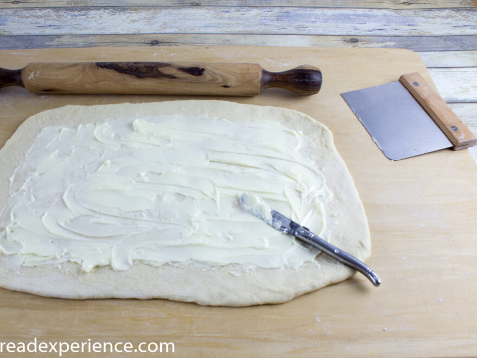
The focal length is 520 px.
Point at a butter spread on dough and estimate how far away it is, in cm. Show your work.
Position in the image: (161, 194)
Opposite edges: (4, 208), (328, 188)
Size in pixels = √((328 − 4)² + (208 − 188)²) = 325 px
Real size ≈ 33.2 cm
Depth = focal length × real size ÷ size in pixels = 520 × 33.2 ÷ 325 = 53.1 cm
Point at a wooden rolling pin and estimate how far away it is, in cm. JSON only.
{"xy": [146, 78], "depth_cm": 63.0}
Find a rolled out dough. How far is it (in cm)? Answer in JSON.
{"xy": [169, 275], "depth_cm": 48.8}
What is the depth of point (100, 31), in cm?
80.9
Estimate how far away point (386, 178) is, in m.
0.56
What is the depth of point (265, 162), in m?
0.56
